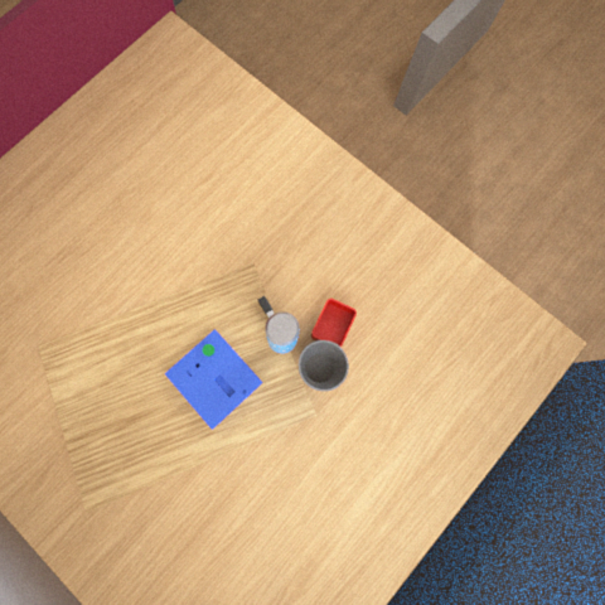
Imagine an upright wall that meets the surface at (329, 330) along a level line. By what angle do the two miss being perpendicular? 0 degrees.
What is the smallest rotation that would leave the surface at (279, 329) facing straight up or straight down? 0 degrees.
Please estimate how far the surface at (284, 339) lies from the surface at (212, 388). 18.5 cm.
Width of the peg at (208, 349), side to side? 2.2 cm.
